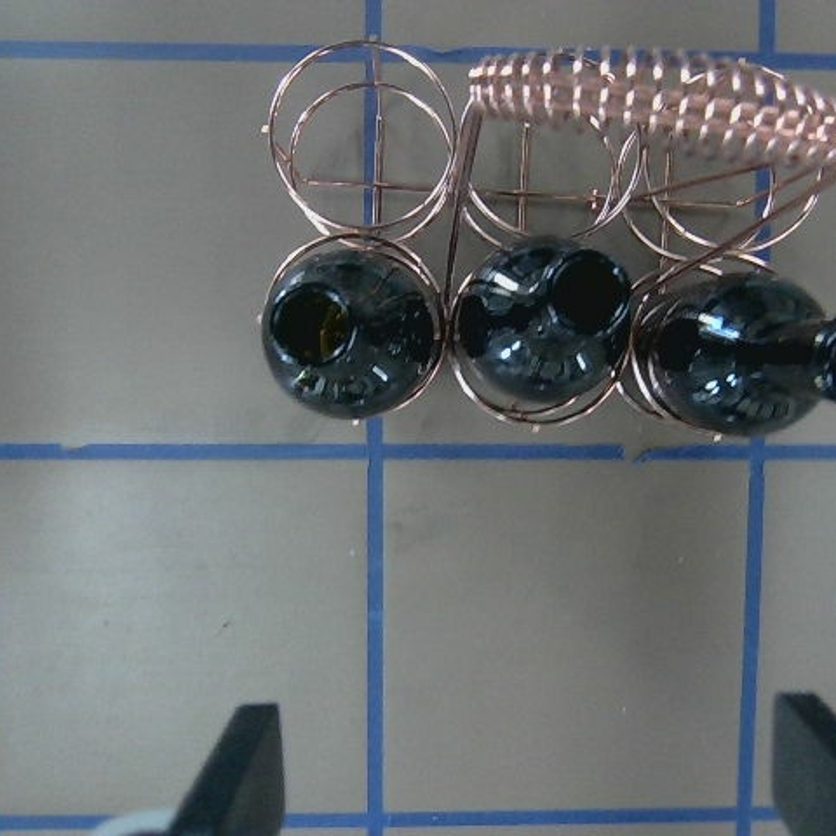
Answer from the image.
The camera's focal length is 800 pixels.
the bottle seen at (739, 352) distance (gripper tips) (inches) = 7.9
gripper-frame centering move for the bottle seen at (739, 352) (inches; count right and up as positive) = [3.8, 2.7]
